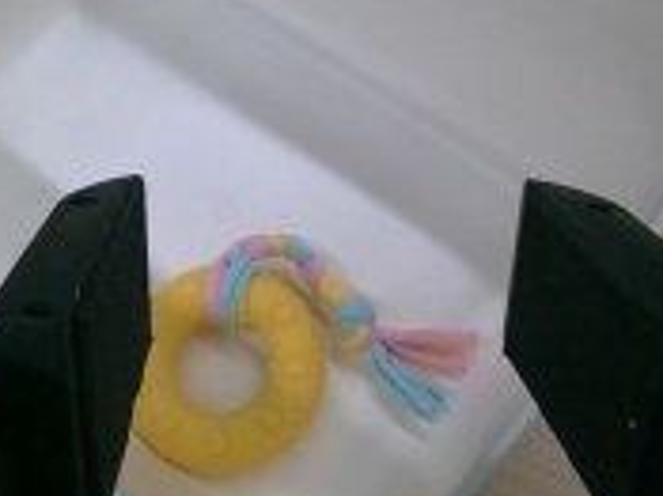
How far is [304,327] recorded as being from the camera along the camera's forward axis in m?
0.277

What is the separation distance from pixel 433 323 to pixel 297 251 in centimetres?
5.6

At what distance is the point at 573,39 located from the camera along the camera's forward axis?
9.62 inches

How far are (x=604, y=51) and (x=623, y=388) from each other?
177mm

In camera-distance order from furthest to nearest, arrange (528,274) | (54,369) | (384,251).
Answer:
(384,251)
(528,274)
(54,369)

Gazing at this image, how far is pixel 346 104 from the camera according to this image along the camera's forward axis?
326mm

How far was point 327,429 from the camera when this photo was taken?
0.935 ft

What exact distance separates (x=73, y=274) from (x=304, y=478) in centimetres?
21.4

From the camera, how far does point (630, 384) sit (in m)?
0.083

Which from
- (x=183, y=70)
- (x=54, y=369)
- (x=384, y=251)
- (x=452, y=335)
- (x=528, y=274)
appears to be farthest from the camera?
(x=183, y=70)

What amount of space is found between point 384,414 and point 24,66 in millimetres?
208

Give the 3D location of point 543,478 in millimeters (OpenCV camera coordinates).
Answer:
(69, 75, 278)

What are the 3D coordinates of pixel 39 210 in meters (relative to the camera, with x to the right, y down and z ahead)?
(-0.116, -0.015, 0.316)

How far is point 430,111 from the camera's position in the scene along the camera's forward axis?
0.317 meters

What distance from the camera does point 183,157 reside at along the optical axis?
0.324 m

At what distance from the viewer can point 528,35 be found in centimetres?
25.7

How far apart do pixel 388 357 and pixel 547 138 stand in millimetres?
93

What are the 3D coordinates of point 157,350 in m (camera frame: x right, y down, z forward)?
(-0.060, 0.035, 0.279)

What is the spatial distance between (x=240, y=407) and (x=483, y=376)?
0.084m

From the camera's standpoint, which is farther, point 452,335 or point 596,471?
point 452,335

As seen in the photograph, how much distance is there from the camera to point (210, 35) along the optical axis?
34.2 centimetres

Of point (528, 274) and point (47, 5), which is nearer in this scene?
point (528, 274)
